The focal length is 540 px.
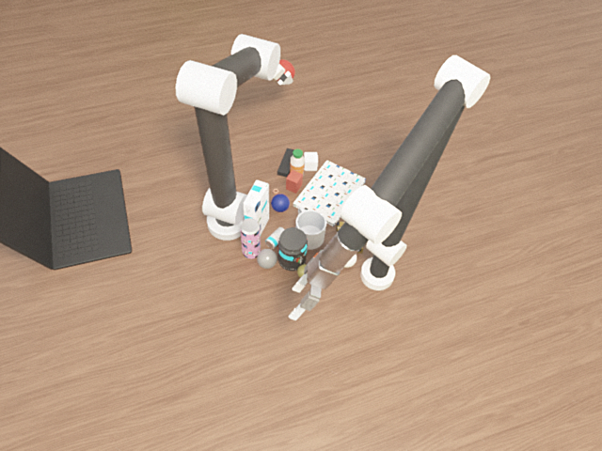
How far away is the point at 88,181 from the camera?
5.474 feet

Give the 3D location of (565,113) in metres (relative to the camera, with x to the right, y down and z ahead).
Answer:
(0.971, -0.412, 1.964)

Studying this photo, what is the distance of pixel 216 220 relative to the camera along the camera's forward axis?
1.563 m

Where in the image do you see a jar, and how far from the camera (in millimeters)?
(293,249), 1439 millimeters

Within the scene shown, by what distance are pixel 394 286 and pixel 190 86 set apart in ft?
2.578

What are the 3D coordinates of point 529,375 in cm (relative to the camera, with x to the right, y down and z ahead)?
(59.0, 38.8, 138.4)

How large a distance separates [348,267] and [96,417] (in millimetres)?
760

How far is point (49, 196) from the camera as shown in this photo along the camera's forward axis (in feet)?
5.344

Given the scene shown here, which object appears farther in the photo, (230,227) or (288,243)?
(230,227)

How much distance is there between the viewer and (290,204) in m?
1.668

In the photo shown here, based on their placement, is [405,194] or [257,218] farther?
[257,218]

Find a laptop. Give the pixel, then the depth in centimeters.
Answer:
(62,215), 159.1 centimeters

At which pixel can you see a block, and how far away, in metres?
(293, 181), 1.653 metres

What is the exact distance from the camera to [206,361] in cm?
136.8

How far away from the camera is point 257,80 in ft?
6.542

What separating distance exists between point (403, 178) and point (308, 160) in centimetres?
81.7

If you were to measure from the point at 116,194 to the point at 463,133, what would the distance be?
46.58 inches

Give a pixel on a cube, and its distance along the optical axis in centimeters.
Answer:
[310, 162], 171.9 centimeters

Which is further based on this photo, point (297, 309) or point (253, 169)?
point (253, 169)

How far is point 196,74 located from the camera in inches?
44.09

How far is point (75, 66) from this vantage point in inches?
78.55
